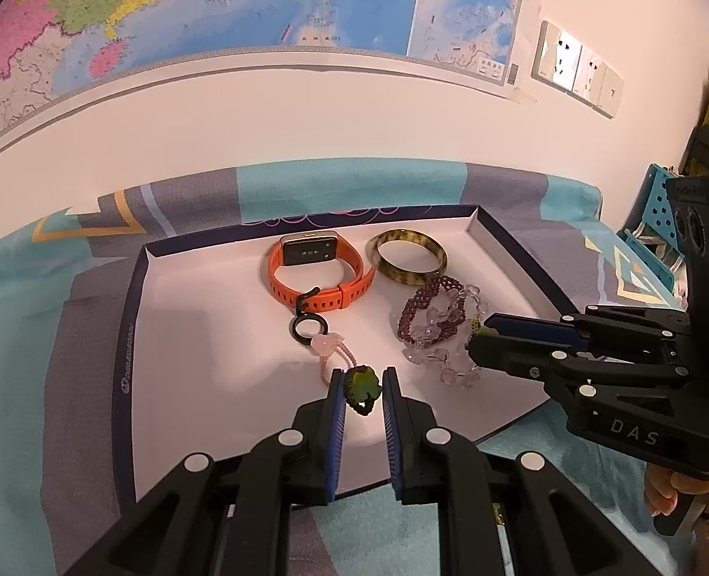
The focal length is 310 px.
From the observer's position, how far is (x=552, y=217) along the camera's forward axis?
0.421 metres

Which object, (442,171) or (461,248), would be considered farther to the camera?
(442,171)

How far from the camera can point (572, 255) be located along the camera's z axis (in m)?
0.297

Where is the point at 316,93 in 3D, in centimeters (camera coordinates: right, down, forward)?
(-3.5, -17.6, 23.8)

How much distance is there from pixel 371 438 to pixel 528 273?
0.186 meters

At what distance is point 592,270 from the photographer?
0.282 meters

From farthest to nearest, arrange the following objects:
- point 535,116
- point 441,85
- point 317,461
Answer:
point 535,116 → point 441,85 → point 317,461

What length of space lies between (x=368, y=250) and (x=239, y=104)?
173 millimetres

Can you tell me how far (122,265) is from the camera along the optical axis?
0.681ft

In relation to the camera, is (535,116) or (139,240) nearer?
(139,240)

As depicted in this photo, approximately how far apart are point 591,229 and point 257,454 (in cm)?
50.9

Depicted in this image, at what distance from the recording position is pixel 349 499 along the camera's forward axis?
120 millimetres

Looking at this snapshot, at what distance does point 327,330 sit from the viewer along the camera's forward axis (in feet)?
0.606

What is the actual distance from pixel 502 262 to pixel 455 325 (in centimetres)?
10.2

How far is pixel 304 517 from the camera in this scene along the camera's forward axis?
0.112 metres

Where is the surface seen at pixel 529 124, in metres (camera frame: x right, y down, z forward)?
(0.232, -0.222, 0.323)

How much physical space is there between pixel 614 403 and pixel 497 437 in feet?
0.292

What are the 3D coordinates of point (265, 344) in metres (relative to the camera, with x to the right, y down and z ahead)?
(-0.053, 0.033, 0.176)

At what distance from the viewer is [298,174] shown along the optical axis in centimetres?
27.1

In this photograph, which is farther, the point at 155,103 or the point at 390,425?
the point at 155,103

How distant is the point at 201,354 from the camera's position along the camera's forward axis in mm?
163

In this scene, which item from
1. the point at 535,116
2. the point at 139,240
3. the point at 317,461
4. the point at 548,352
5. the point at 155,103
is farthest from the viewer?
the point at 535,116

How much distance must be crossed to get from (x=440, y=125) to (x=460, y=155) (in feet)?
0.165
